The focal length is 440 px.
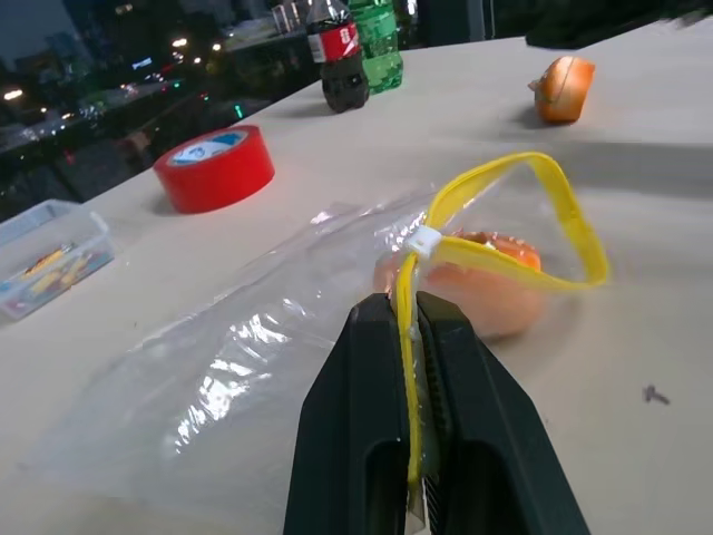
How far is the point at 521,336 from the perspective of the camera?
17.9cm

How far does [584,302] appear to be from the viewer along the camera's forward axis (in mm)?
183

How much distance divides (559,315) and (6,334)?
357 mm

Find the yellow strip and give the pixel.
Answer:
[563, 213]

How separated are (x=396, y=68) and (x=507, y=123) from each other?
0.726ft

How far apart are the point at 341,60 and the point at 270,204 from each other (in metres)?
0.223

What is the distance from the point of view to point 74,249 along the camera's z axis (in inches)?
14.28

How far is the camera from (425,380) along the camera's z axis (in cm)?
7.4

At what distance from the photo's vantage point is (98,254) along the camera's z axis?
1.195 feet

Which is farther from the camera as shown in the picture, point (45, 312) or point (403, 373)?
point (45, 312)

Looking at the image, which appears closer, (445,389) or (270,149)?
(445,389)

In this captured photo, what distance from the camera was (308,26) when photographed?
0.485m

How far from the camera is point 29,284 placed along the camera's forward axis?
337mm

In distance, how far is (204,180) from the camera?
1.295 ft

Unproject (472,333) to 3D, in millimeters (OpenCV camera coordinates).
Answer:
(20, 10, 76)

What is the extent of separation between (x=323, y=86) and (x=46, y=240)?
0.335m

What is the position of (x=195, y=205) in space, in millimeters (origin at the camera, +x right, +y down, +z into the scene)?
(-150, -65, 404)

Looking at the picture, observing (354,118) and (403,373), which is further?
(354,118)
